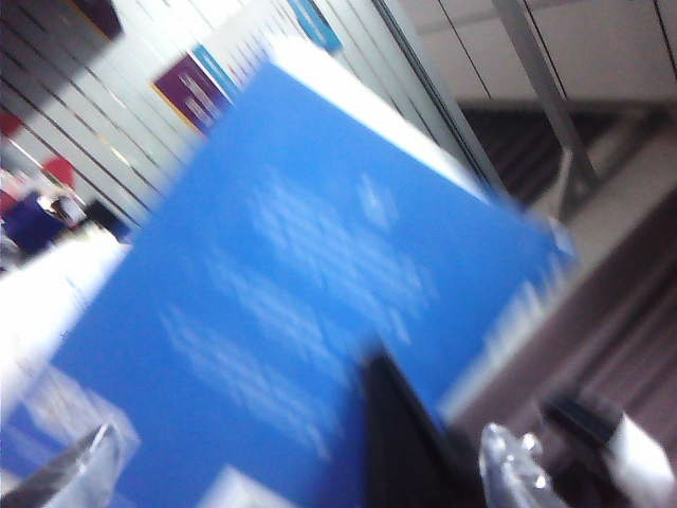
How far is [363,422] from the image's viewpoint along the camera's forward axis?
0.22m

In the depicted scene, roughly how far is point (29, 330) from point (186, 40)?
126.7cm

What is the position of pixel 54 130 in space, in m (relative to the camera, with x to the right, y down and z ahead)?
(-0.828, -0.352, 1.364)

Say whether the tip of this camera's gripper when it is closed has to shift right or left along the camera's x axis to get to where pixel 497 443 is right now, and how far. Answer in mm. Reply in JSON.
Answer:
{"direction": "right", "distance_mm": 37}

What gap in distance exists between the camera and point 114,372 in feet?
0.71

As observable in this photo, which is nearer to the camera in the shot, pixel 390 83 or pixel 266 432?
pixel 266 432

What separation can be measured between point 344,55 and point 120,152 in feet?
2.48

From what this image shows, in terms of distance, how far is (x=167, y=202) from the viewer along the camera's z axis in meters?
0.21

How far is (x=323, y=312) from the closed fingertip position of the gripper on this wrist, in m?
0.13

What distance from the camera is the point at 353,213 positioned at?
22.0 cm

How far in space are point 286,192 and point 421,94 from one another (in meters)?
1.58

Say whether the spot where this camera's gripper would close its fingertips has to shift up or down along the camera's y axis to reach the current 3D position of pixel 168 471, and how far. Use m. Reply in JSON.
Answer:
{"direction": "down", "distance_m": 0.061}

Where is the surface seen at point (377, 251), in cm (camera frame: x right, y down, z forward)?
(1.4, -0.2, 22.1)

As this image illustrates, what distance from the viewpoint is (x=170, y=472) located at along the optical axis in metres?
0.22

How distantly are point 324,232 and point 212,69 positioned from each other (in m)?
1.40

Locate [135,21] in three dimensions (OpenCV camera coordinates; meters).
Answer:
(-0.589, -0.651, 1.345)

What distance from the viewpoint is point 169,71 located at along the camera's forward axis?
4.634 feet

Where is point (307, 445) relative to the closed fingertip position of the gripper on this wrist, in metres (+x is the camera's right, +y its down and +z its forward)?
(-0.009, 0.049, 0.126)

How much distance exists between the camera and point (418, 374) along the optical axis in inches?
8.85

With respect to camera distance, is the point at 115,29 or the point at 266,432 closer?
the point at 266,432

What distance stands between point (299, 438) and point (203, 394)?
0.05m

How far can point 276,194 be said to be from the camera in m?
0.22

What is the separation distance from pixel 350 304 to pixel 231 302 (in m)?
0.05

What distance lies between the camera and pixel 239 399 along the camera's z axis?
0.22 meters
